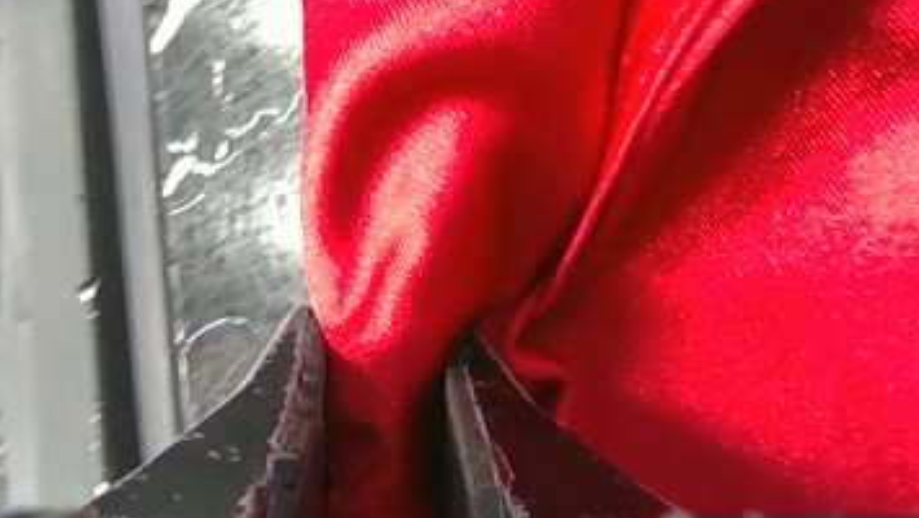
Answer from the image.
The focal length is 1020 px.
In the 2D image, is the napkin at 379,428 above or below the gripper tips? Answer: The napkin at 379,428 appears below the gripper tips in the 2D image.
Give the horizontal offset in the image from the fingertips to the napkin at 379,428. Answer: Maybe 0.1 cm to the left.
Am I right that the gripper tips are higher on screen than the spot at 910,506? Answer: Yes.
